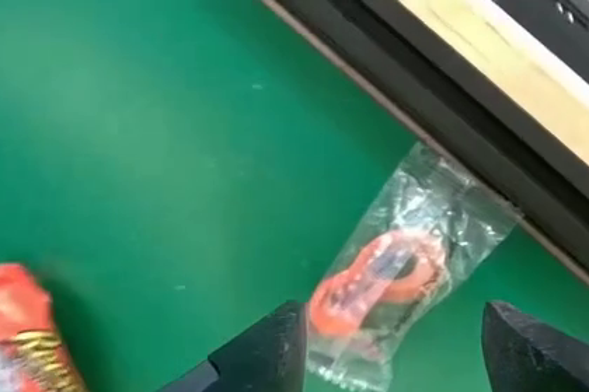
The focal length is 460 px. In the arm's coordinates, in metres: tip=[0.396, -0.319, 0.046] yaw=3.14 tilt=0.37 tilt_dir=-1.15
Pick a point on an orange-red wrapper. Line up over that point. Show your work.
Orange-red wrapper: at (2, 349)
Spot straight below the gripper: (412, 307)
Error right in the image ≈ -0.129 m
Error up in the image ≈ -0.015 m
Image right, in the arm's axes = (cos(yaw), sin(yaw)) = (cos(3.14), sin(3.14)) = (-1.000, 0.002)
Image up, in the arm's axes = (-sin(yaw), cos(yaw)) = (-0.002, -1.000)
Move = error right × image right + error up × image up = -0.129 × (-1.000, 0.002) + (-0.015) × (-0.002, -1.000) = (0.129, 0.015) m
New position = tip + move = (0.396, -0.319) + (0.129, 0.015) = (0.525, -0.304) m
Distance to move = √(0.129² + 0.015²) = 0.130 m
Lined up before moving (within 0.02 m)? 0.130 ≥ 0.02, so no
